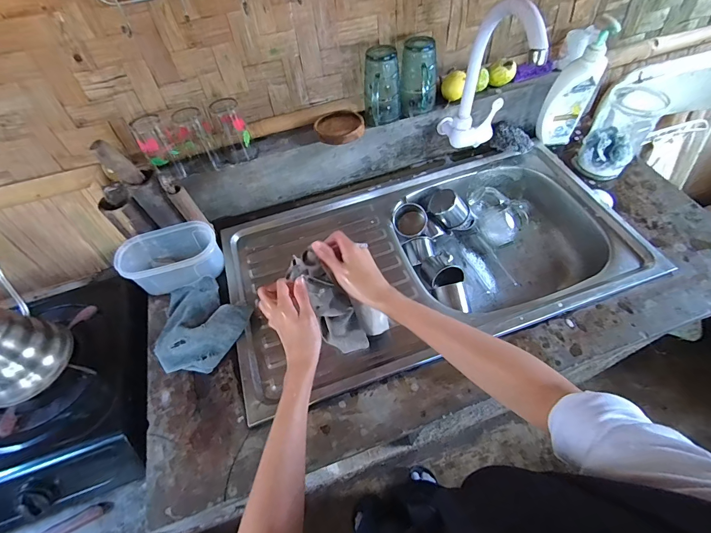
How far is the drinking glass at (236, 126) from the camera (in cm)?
65.8
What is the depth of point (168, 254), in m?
0.614
